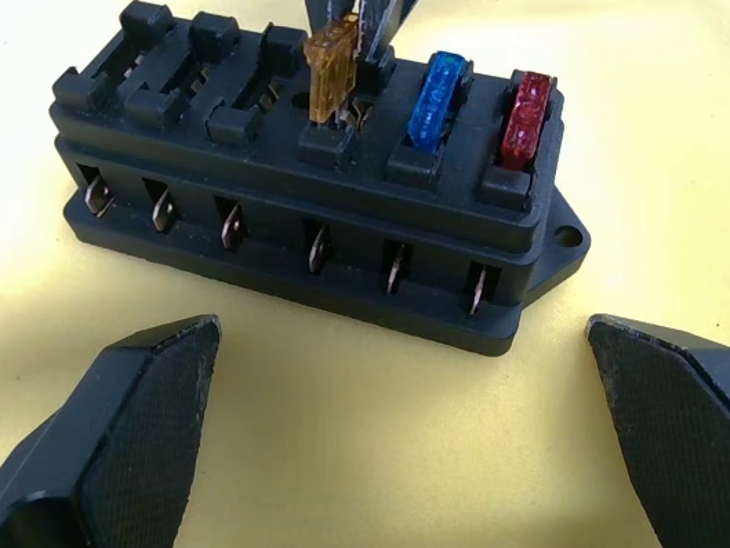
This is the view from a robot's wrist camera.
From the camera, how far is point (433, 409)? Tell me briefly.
Point (433, 409) appears at a camera distance of 9.9cm.

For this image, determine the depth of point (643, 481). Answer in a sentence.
From where the picture was taken, point (643, 481) is about 8.0cm away.

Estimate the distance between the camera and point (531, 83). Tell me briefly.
The picture puts point (531, 83) at a depth of 9.3cm.

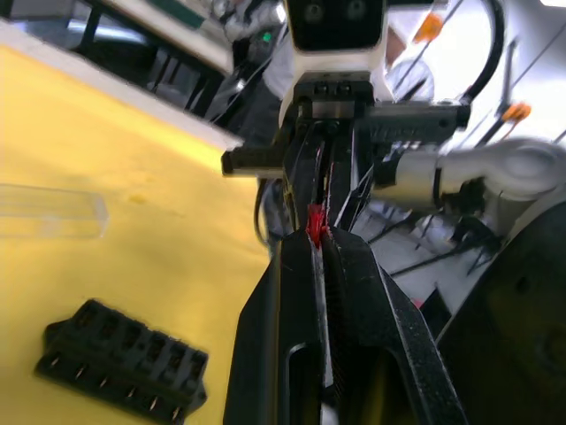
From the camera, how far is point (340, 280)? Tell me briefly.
Point (340, 280) appears at a camera distance of 6.9cm.

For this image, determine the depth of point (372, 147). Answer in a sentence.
From where the picture was taken, point (372, 147) is about 16.3cm away.

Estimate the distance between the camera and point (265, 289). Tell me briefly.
The picture puts point (265, 289) at a depth of 6.9cm.

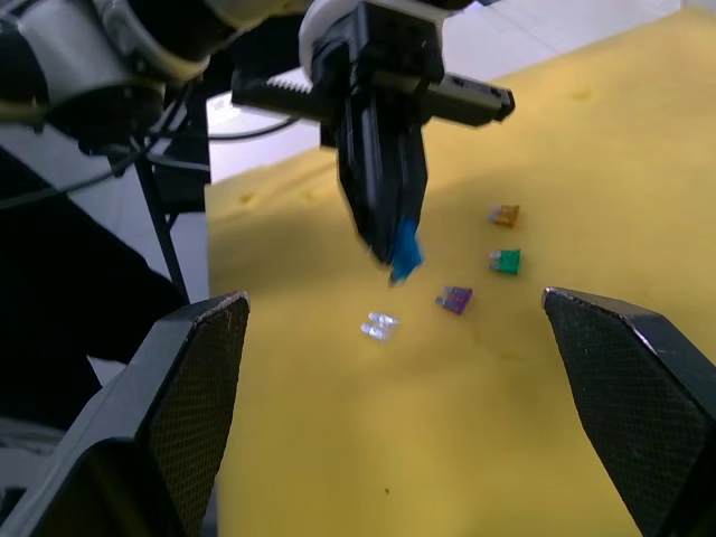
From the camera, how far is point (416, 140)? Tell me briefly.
Point (416, 140) appears at a camera distance of 18.8cm.

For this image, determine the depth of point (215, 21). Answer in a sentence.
From where the picture was taken, point (215, 21) is about 23.1cm away.

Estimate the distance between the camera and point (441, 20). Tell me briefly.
The picture puts point (441, 20) at a depth of 19.1cm.

